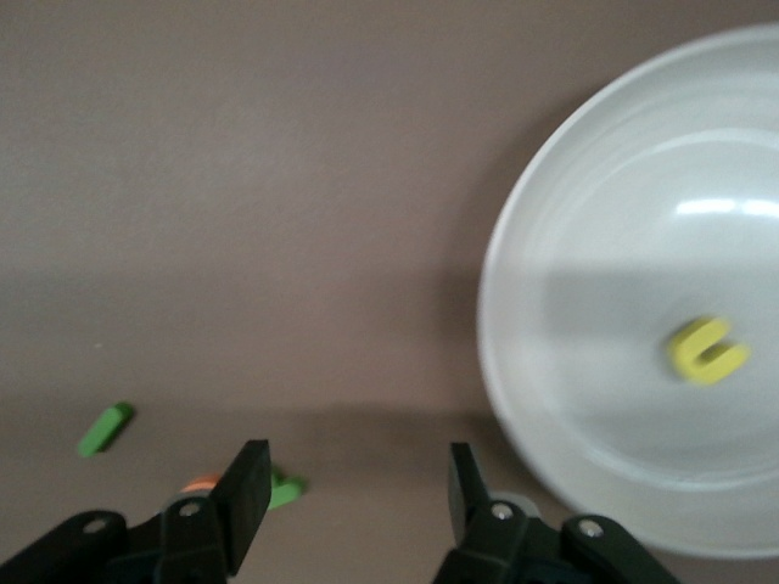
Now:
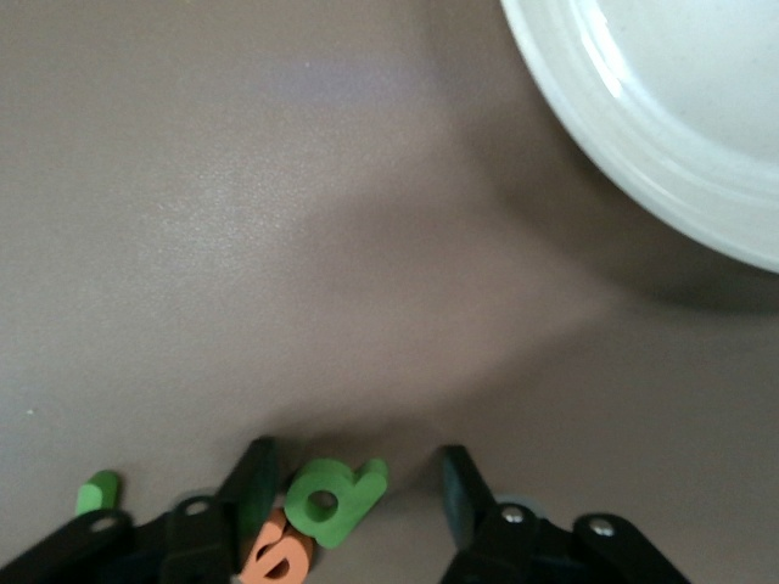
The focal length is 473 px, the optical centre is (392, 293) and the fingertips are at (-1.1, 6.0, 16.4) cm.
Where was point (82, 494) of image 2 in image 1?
[105, 414]
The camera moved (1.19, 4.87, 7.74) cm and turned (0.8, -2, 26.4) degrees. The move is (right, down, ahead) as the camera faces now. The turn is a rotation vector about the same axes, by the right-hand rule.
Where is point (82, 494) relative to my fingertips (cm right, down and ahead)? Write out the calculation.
Match in image 1: (105, 414)
Lens distortion: small
With the camera's turn undone = (105, 414) rotated by (-0.8, 2, -26.4) degrees = (209, 529)
Disparity in x = 209 - 82 = 127 px
Pixels from centre = 209 - 392 = -183 px
Depth = (focal length × move right - pixels from centre × move ahead) / disparity = (473 × 1.19 - (-183) × 7.74) / 127 = (562.87 - (-1416.42)) / 127 = 1979.29 / 127 = 15.6 cm
Right of the camera ≈ -10.4 cm
Down from the camera ≈ 6.7 cm
Offset = (right, down, depth) - fingertips = (-10.4, 6.7, 15.6) - (-1.1, 6.0, 16.4) = (-9.3, 0.7, -0.8) cm
Between the fingers? no
